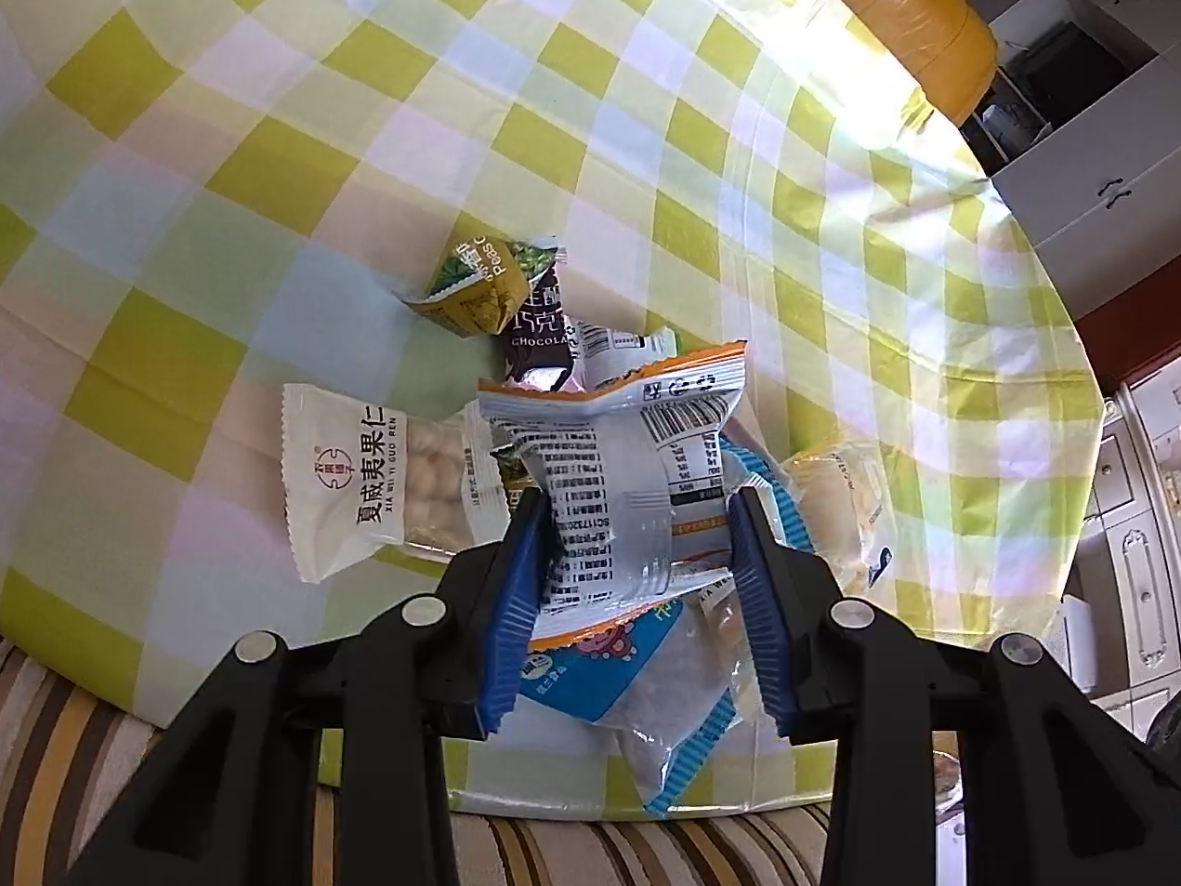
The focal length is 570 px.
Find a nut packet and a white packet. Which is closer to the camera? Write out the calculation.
Nut packet: at (480, 284), depth ≈ 19.9 cm
White packet: at (372, 477), depth ≈ 17.0 cm
Compare the depths: 17.0 < 19.9
Answer: white packet
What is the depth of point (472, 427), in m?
0.204
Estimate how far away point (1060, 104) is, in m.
2.154
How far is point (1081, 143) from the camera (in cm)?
170.0
